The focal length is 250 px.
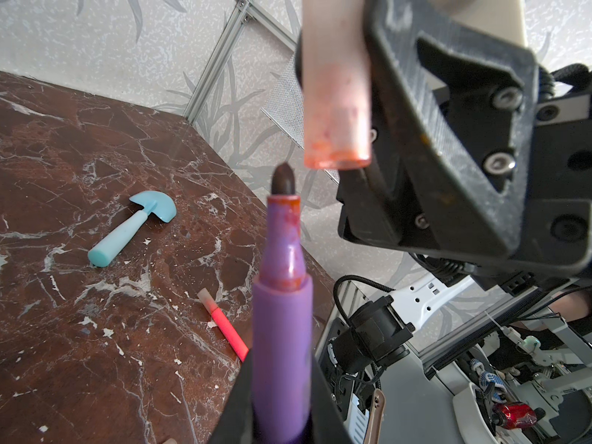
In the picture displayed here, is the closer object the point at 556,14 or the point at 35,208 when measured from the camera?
the point at 35,208

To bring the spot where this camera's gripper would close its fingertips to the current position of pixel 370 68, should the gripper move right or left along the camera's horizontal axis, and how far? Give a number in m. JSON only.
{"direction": "right", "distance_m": 0.022}

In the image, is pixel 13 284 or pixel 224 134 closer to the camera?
pixel 13 284

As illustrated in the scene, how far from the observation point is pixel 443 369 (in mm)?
699

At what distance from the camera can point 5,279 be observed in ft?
0.750

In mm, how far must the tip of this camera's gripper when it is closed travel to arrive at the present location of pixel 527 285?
203

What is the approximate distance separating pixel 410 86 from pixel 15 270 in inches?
14.57

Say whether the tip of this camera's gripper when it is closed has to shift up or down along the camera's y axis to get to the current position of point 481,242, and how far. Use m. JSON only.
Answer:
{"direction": "up", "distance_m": 0.045}

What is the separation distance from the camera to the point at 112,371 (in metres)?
0.239

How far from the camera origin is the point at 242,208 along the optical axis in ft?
2.106

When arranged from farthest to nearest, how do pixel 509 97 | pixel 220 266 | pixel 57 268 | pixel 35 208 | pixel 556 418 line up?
pixel 556 418 → pixel 220 266 → pixel 35 208 → pixel 57 268 → pixel 509 97

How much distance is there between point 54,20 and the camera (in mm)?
443

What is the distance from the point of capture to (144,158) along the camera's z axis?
505 millimetres

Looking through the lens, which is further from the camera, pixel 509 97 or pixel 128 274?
pixel 128 274

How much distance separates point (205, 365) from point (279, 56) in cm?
75.3

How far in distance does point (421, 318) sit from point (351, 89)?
16.44 inches

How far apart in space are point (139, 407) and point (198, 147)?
0.613 meters

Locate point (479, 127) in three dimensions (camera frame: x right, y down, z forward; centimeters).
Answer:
(6.1, -2.9, 8.6)

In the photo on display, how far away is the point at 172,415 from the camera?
249 millimetres

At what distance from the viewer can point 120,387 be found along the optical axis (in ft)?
0.772

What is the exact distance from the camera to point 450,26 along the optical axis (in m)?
0.065

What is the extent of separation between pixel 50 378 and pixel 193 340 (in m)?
0.138

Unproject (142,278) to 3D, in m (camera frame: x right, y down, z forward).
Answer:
(-0.209, 0.072, 0.326)

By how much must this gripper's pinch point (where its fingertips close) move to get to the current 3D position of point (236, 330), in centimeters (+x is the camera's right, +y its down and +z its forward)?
(-8.5, 10.3, 27.8)

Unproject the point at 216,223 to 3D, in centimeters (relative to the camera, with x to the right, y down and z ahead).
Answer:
(-17.2, 0.3, 52.4)

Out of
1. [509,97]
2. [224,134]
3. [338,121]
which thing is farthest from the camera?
[224,134]
